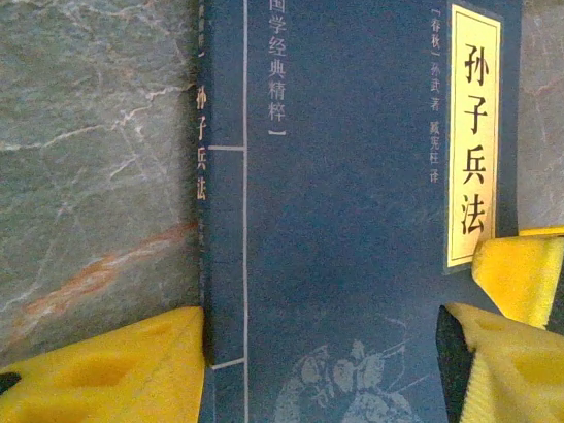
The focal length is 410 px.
Input: gripper pushed 10 cm where it points... still short of the book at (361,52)?
Output: nope
Input: how much to nudge the hand left or right for the book
Measure in cm.
Output: right 0.8
